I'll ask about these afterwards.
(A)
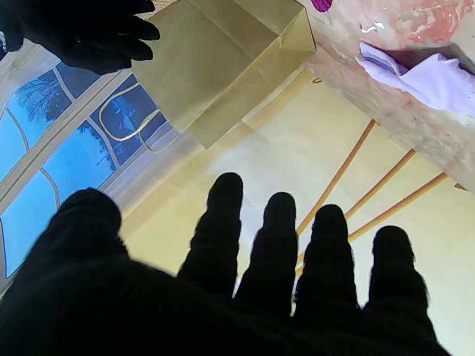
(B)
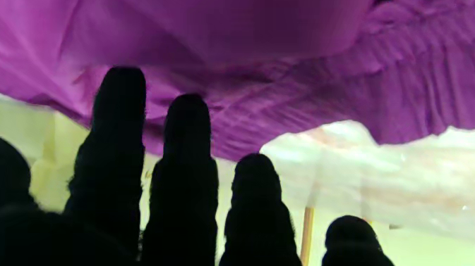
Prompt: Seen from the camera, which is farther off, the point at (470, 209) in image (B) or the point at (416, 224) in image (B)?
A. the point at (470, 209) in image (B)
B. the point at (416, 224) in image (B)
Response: B.

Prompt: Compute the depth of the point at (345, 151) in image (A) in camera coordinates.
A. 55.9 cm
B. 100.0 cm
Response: A.

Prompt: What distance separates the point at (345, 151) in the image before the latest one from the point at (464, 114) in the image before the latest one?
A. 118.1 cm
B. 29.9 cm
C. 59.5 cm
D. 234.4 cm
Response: B.

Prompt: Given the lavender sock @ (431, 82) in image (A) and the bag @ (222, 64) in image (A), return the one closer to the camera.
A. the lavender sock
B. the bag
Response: A.

